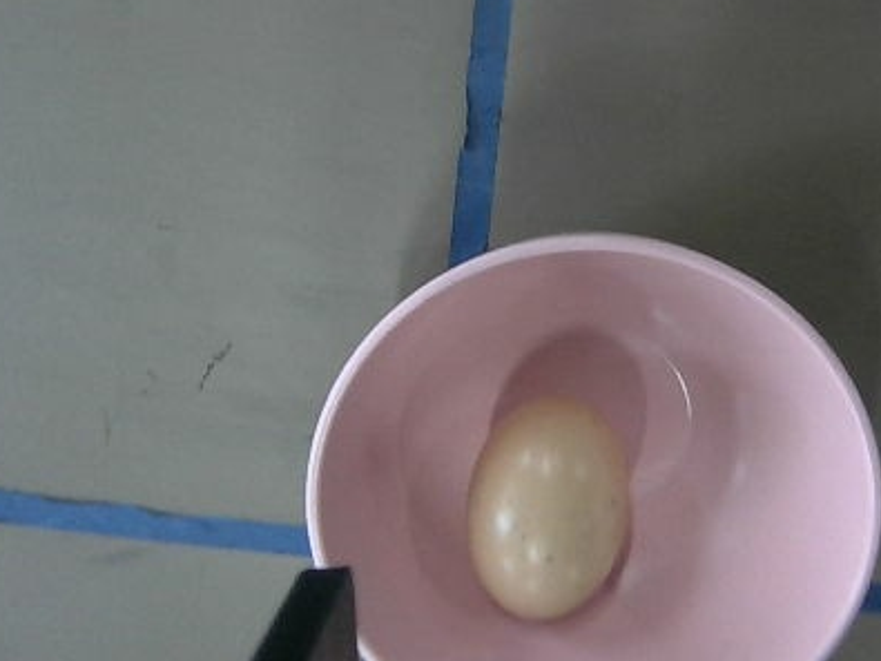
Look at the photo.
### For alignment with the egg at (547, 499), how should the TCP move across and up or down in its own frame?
2.1 centimeters to the left and 2.8 centimeters down

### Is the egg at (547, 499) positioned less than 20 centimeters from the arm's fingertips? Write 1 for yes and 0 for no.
1

